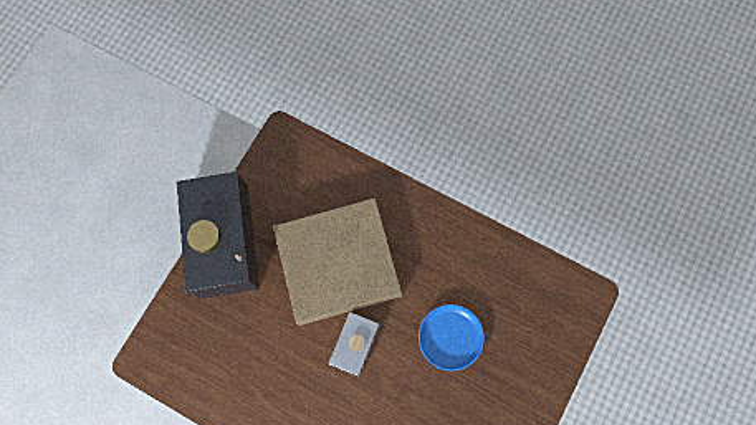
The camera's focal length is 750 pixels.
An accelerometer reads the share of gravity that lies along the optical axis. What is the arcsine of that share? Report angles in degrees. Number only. 75
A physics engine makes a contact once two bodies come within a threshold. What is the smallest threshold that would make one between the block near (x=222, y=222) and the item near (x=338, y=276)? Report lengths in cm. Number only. 3.4
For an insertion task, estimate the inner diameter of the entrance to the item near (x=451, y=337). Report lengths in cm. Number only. 8.6
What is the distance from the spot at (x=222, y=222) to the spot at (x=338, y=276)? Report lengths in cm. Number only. 17.6
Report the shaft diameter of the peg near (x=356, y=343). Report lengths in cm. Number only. 2.2
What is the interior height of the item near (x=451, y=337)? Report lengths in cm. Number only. 1.1
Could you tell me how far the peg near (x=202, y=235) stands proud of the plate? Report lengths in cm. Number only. 1.5
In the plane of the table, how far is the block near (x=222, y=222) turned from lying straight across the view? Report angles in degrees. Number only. 81
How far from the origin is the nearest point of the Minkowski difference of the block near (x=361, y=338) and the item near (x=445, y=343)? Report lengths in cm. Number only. 5.5
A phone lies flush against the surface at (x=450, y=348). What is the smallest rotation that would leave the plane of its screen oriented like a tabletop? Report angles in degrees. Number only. 0
